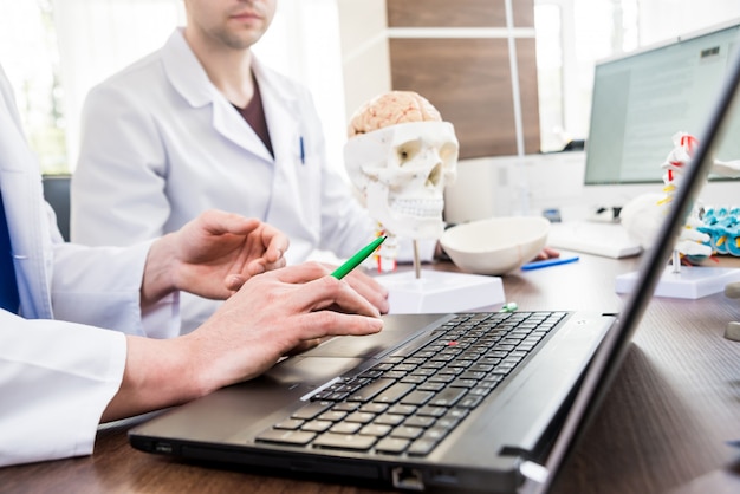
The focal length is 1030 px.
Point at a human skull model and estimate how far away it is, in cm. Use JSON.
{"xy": [402, 163], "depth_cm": 143.1}
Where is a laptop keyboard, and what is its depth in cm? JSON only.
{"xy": [417, 388], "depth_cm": 93.4}
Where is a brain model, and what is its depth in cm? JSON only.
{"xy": [391, 111], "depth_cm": 143.3}
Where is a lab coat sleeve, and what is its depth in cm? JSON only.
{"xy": [118, 171], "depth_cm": 173.3}
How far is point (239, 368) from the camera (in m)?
1.004
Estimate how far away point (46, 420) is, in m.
0.955
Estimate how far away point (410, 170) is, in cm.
140.8
